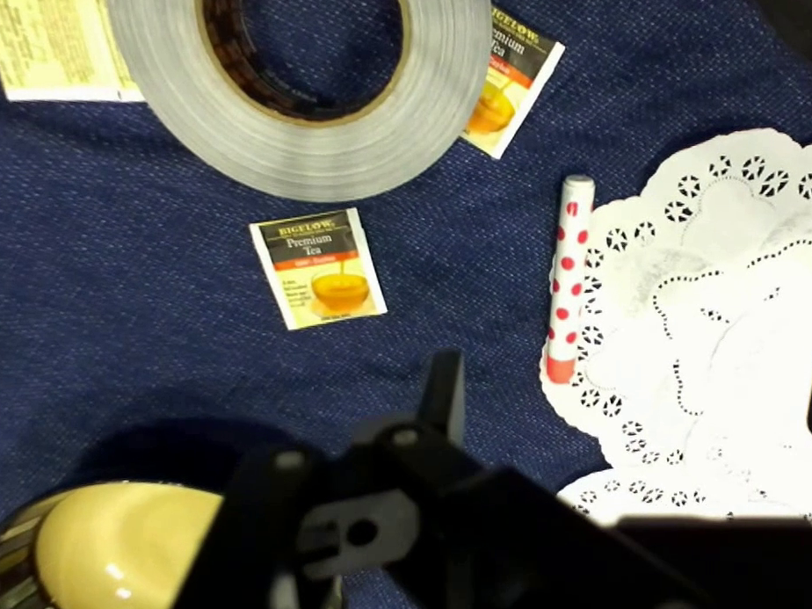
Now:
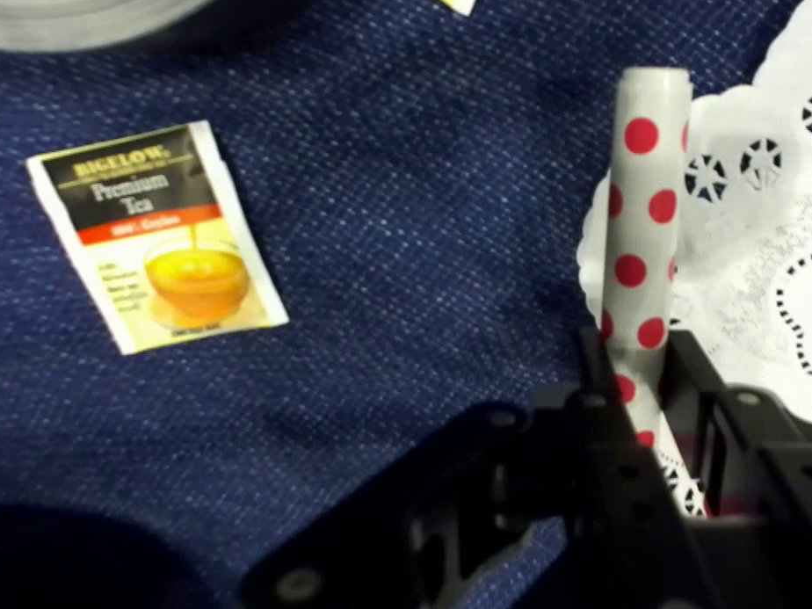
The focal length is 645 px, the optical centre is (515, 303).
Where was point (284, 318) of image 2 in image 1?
[384, 310]
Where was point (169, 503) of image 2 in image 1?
[301, 415]
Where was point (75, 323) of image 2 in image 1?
[260, 312]
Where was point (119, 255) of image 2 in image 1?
[297, 276]
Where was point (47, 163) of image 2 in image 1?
[261, 227]
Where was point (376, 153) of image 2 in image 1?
[445, 224]
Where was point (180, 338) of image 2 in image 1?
[324, 321]
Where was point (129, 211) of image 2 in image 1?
[307, 253]
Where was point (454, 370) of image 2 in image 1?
[478, 338]
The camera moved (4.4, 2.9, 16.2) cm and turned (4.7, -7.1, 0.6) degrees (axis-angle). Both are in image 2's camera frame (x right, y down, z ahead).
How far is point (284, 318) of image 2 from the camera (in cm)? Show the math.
Same point in image 1: (384, 310)
Lens distortion: small
Corrected for the turn = (384, 310) rotated by (-4.7, 7.1, -0.6) degrees = (466, 364)
Shift in x = 466 − 284 = 182 px
Pixels from centre = 466 − 515 = -49 px
Depth = (focal length × move right − pixels from centre × move ahead) ÷ shift = (645 × 4.4 − (-49) × 16.2) ÷ 182 = (2838 − (-793.8)) ÷ 182 = 3631.8 ÷ 182 = 20.0 cm
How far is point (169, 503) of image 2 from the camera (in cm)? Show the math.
Same point in image 1: (301, 415)
Lens distortion: small
Corrected for the turn = (301, 415) rotated by (-4.7, 7.1, -0.6) degrees = (385, 468)
Shift in x = 385 − 169 = 216 px
Pixels from centre = 385 − 515 = -130 px
Depth = (focal length × move right − pixels from centre × move ahead) ÷ shift = (645 × 4.4 − (-130) × 16.2) ÷ 216 = (2838 − (-2106)) ÷ 216 = 4944 ÷ 216 = 22.9 cm
